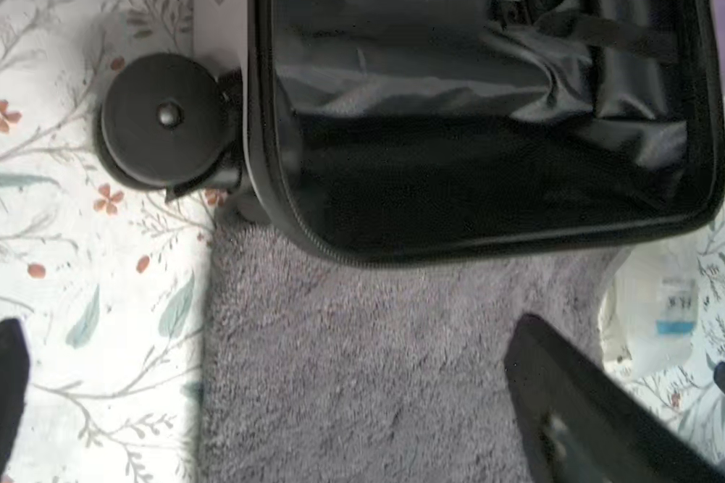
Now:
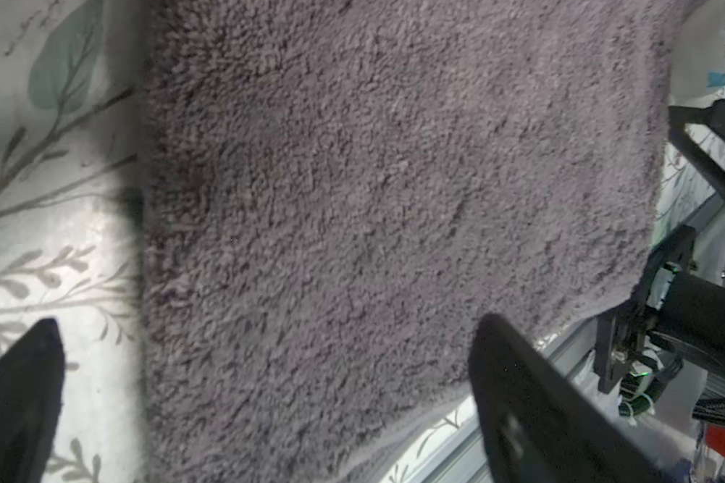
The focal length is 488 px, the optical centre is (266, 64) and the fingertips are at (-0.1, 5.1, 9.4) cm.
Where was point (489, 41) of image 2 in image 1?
[409, 304]
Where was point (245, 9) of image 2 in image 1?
[256, 295]
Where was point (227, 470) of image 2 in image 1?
out of view
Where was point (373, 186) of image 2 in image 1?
[332, 395]
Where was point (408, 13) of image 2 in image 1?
[349, 290]
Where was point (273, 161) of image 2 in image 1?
[270, 374]
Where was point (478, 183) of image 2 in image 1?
[408, 400]
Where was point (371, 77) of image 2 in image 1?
[328, 326]
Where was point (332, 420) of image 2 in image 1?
out of view
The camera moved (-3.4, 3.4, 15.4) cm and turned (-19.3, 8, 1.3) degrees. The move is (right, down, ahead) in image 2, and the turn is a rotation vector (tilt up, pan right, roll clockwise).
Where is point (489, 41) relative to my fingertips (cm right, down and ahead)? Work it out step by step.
In image 1: (409, 304)
Lens distortion: small
With the camera's turn undone = (409, 304) rotated by (19.3, -8, -1.3) degrees = (330, 117)
Parallax in x = 330 − 489 = -159 px
Pixels from centre = 330 − 266 = 64 px
Depth = (focal length × move right − pixels from centre × move ahead) / parallax = (488 × (-3.4) − 64 × 15.4) / (-159) = (-1659.2 − 985.6) / (-159) = -2644.8 / (-159) = 16.6 cm
Right of the camera = (x − centre x) × depth / focal length = (489 − 266) × 16.6 / 488 = 7.6 cm
Down from the camera = (y − centre y) × depth / focal length = (41 − 64) × 16.6 / 488 = -0.8 cm
From the fingertips = (right, down, depth) − fingertips = (7.6, -0.8, 16.6) − (-0.1, 5.1, 9.4) = (7.7, -5.9, 7.2) cm
Between the fingers? no
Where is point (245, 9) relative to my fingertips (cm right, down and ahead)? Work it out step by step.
In image 1: (256, 295)
Lens distortion: small, but non-square pixels can throw off triangulation
Depth by eye ≈ 11.2 cm
Right of the camera = (x − centre x) × depth / focal length = (245 − 266) × 11.2 / 488 = -0.5 cm
Down from the camera = (y − centre y) × depth / focal length = (9 − 64) × 11.2 / 488 = -1.3 cm
From the fingertips = (right, down, depth) − fingertips = (-0.5, -1.3, 11.2) − (-0.1, 5.1, 9.4) = (-0.4, -6.4, 1.8) cm
Between the fingers? no
